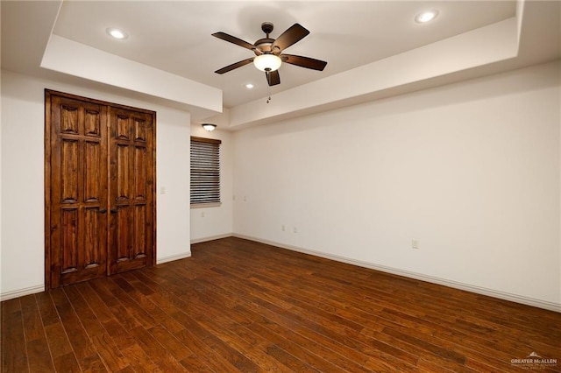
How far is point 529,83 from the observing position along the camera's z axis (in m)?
2.89

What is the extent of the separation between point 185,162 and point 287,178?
6.48 ft

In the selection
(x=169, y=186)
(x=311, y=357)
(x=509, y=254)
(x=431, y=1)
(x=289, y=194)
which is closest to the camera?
(x=311, y=357)

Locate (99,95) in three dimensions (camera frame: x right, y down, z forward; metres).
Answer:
(-2.52, -1.26, 3.59)

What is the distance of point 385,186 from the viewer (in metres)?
3.96

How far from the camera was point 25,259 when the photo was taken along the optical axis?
10.1 feet

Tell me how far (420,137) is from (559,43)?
1513mm

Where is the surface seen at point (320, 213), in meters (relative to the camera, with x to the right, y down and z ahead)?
(0.74, 0.49, 4.77)

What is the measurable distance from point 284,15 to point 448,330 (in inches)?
133

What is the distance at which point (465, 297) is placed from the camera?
305 centimetres

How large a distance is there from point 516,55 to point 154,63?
14.2 ft

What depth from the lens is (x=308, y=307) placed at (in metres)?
2.79

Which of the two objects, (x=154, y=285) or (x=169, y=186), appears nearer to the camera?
(x=154, y=285)

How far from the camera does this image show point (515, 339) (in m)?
2.22

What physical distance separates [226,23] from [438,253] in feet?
12.5

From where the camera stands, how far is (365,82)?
3709 millimetres

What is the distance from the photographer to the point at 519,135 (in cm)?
293

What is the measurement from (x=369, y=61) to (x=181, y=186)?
3598 mm

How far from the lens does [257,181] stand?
231 inches

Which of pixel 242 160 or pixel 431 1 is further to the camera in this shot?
pixel 242 160

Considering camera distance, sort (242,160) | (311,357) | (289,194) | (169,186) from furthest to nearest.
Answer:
1. (242,160)
2. (289,194)
3. (169,186)
4. (311,357)

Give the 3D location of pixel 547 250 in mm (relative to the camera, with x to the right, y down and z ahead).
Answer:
(2887, 697, 2791)
